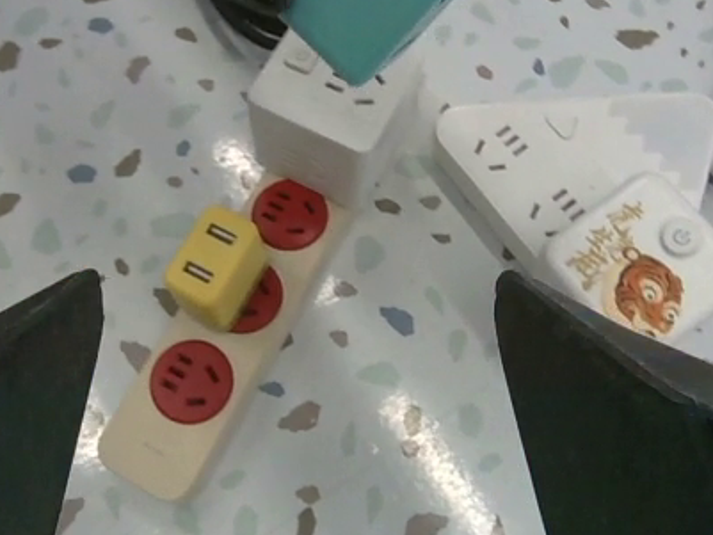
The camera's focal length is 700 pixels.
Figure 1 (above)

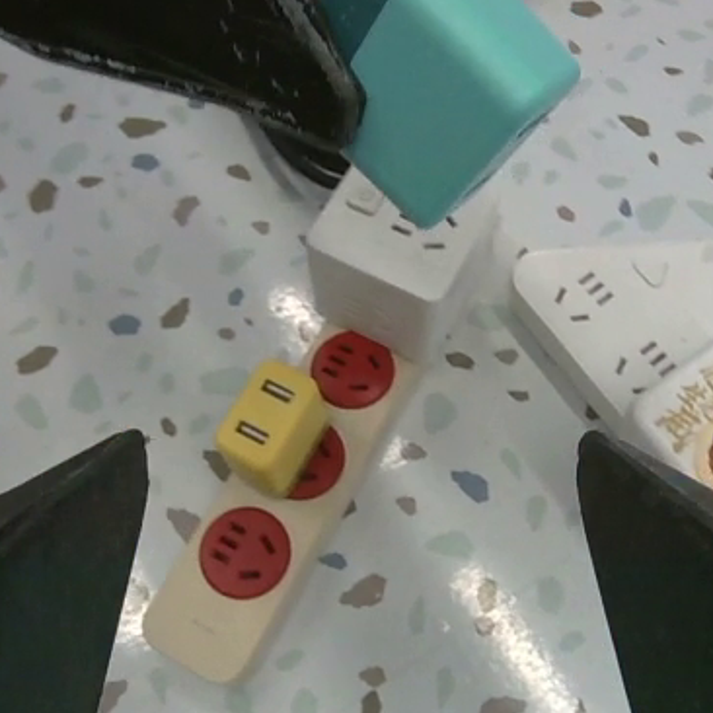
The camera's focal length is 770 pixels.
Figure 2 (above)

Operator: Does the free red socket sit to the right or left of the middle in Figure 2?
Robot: left
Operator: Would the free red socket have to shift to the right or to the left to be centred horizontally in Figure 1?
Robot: right
